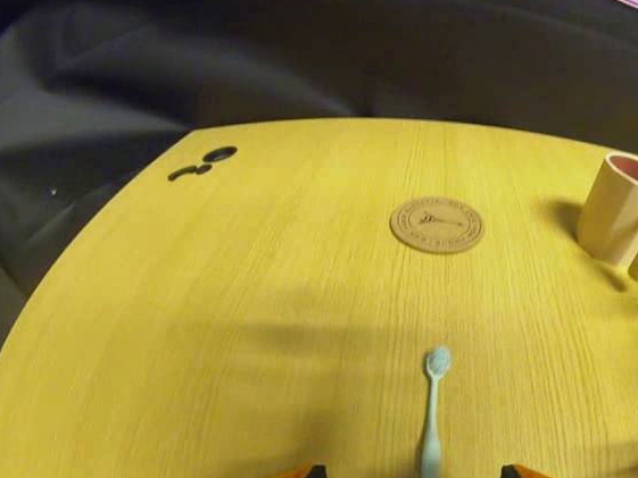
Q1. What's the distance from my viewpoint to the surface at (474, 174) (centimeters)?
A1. Its depth is about 43.4 cm.

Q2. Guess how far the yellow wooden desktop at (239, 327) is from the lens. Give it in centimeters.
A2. About 26.4 cm.

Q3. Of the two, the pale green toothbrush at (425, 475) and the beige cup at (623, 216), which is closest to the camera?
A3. The pale green toothbrush is closer to the camera.

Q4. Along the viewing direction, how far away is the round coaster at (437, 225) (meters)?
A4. I'd estimate 0.339 m.

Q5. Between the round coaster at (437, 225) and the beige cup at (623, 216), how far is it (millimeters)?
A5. 177 mm or so.

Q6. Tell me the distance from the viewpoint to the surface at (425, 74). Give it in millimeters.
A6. The surface at (425, 74) sits about 509 mm away.

